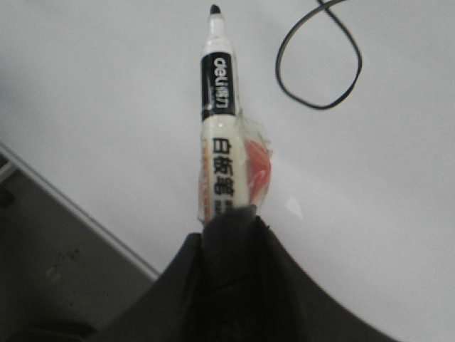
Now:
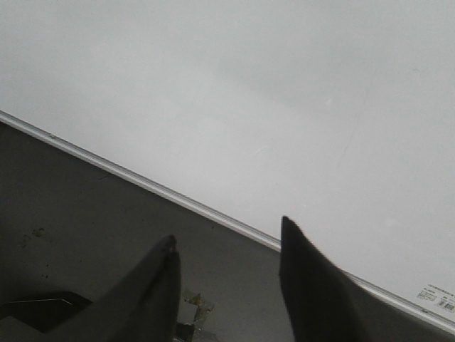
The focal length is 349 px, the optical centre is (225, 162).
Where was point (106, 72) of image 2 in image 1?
[166, 173]
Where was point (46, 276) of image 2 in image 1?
[71, 304]
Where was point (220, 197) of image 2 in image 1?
out of view
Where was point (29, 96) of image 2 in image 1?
[73, 169]
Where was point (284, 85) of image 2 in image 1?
[421, 273]
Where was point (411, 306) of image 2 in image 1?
out of view
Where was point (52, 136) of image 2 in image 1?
[91, 216]
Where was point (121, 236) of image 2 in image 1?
hidden
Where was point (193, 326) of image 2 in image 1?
out of view
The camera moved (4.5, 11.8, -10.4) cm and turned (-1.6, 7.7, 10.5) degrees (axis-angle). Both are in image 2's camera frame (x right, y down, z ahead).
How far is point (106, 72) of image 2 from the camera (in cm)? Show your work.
In image 1: (166, 173)
Lens distortion: small
Corrected for the turn = (166, 173) rotated by (1.6, -7.7, -10.5) degrees = (119, 179)
Shift in y = 179 - 72 = 107 px
Pixels from centre = 179 - 162 = 17 px
Depth = (focal length * move down - pixels from centre * move ahead) / shift = (349 * 11.8 - 17 * (-10.4)) / 107 = (4118.2 - (-176.8)) / 107 = 4295 / 107 = 40.1 cm
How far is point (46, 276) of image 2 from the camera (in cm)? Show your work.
In image 1: (71, 304)
Lens distortion: small
Corrected for the turn = (71, 304) rotated by (1.6, -7.7, -10.5) degrees = (44, 333)
Shift in y = 333 - 276 = 57 px
Pixels from centre = 333 - 162 = 171 px
Depth = (focal length * move down - pixels from centre * move ahead) / shift = (349 * 11.8 - 171 * (-10.4)) / 57 = (4118.2 - (-1778.4)) / 57 = 5896.6 / 57 = 103.4 cm
